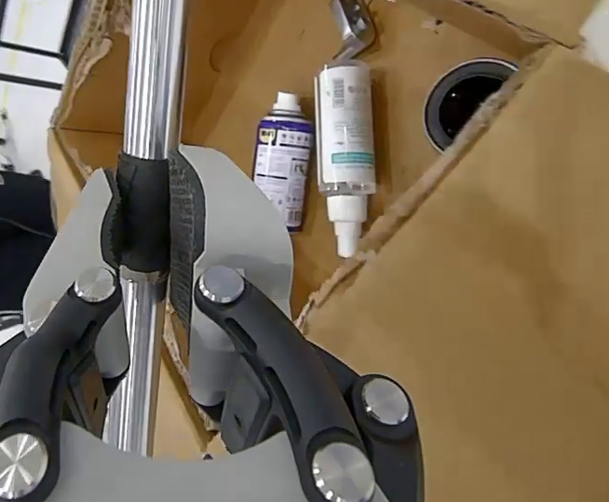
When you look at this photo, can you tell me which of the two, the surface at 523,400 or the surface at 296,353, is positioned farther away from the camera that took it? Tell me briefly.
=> The surface at 523,400.
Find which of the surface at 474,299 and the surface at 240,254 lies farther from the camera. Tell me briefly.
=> The surface at 474,299 is further.
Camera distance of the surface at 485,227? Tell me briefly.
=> Depth: 15.0 cm.
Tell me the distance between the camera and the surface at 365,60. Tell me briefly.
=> That's 33.4 cm.
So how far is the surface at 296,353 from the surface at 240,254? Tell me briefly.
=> 2.6 cm or so.
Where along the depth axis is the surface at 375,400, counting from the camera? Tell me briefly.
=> 8.0 cm from the camera.
